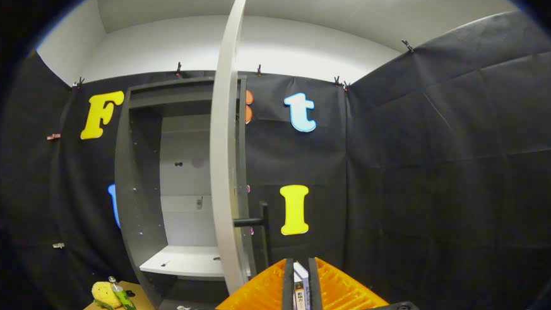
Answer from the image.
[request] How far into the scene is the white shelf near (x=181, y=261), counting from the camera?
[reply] 20.0 in.
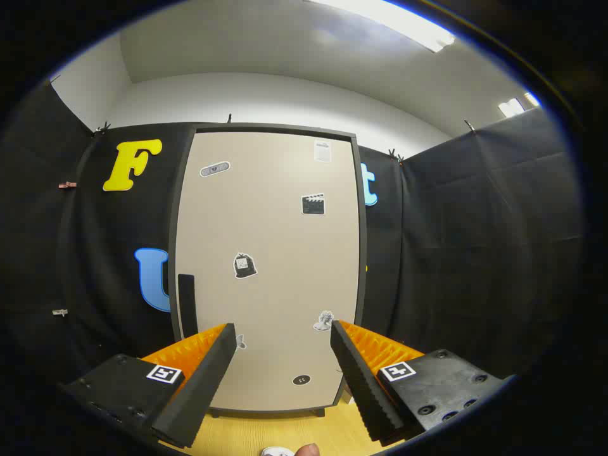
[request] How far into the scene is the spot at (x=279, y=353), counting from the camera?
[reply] 11.0 in.
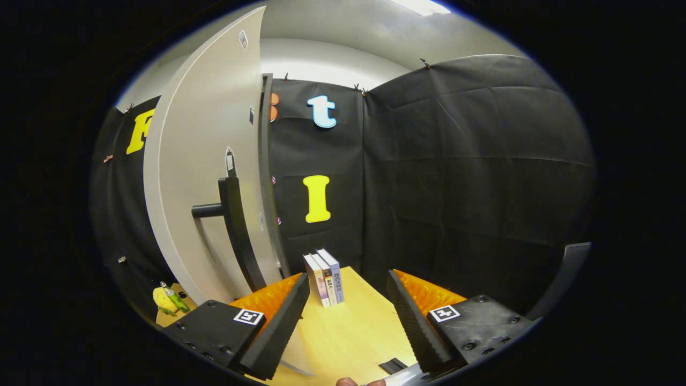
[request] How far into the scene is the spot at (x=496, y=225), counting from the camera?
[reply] 17.1 in.
